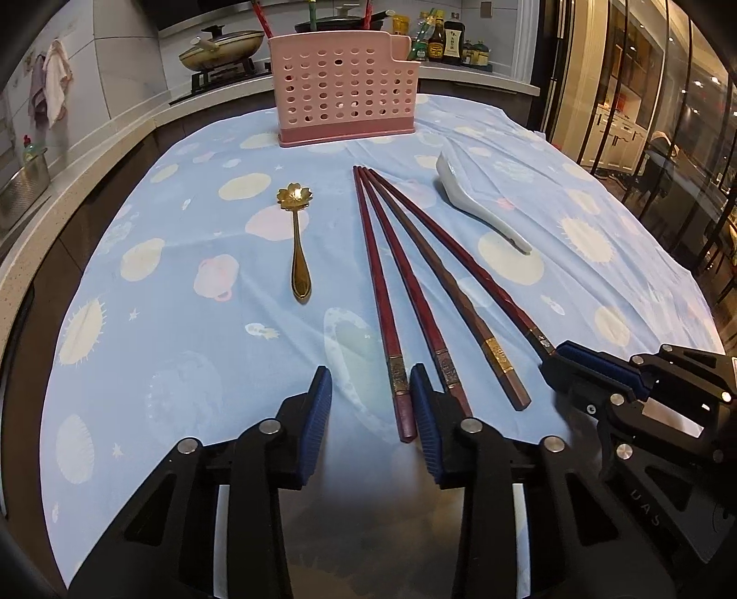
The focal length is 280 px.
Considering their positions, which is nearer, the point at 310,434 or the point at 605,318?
the point at 310,434

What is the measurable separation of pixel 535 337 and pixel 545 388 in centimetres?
2.9

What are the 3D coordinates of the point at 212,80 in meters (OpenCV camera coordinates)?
(-0.543, -0.760, 0.649)

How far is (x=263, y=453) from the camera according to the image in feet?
0.212

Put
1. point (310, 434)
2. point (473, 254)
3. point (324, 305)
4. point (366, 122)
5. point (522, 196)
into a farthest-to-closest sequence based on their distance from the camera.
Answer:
point (366, 122) > point (522, 196) > point (473, 254) > point (324, 305) > point (310, 434)

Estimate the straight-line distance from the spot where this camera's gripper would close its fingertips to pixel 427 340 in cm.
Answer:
3.4

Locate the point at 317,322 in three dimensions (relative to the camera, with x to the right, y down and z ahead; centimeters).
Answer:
(-2.7, 1.2, 14.6)

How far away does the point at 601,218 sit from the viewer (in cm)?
23.1

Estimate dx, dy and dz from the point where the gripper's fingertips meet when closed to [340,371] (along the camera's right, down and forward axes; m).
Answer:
(-0.013, -0.001, -0.001)

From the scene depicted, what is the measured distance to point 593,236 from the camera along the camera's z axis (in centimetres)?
20.7

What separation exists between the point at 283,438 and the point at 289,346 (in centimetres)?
6.7

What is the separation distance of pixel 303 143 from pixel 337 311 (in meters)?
0.258

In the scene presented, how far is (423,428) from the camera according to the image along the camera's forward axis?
0.307 ft

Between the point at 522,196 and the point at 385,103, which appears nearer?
the point at 522,196

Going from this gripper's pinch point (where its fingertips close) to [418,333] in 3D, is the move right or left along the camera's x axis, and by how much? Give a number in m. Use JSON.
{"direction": "right", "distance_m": 0.026}

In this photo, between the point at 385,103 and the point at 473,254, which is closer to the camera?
the point at 473,254

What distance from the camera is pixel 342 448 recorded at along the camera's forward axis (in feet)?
0.350

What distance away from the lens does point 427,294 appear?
15.9 centimetres

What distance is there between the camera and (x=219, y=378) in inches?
4.91

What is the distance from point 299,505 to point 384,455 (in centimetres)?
4.2

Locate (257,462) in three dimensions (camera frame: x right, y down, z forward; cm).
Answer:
(-2.9, 4.2, 6.1)

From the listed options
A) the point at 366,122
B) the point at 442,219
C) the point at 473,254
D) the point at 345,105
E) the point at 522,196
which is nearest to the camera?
the point at 473,254

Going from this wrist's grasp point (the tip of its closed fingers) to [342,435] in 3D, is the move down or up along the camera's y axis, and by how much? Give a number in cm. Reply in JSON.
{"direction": "down", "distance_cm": 2.3}

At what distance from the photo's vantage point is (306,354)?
135mm

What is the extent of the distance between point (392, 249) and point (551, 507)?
16.3cm

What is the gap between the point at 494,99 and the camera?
0.760 metres

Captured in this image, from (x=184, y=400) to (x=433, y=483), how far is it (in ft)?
0.406
